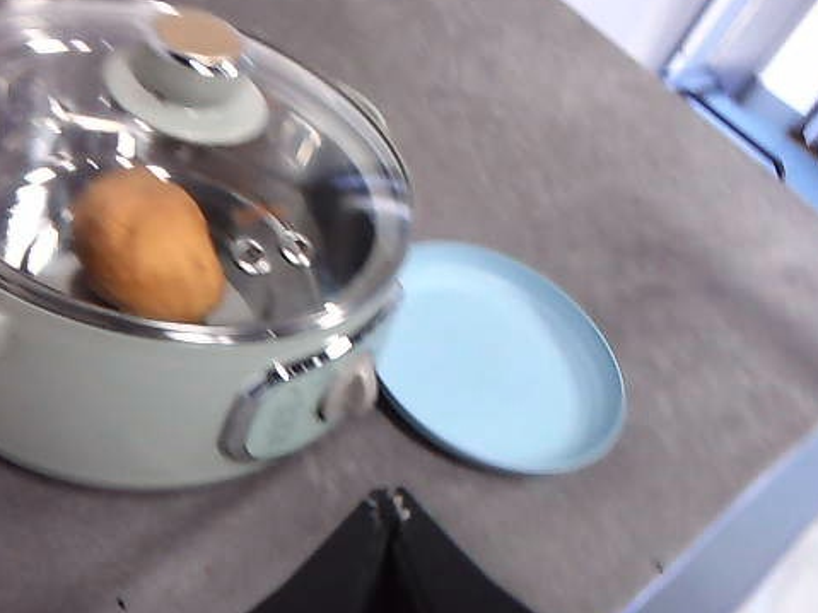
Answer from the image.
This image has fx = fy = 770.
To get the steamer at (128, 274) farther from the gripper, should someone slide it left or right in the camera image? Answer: left
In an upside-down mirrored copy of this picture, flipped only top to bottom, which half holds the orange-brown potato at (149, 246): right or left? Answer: left
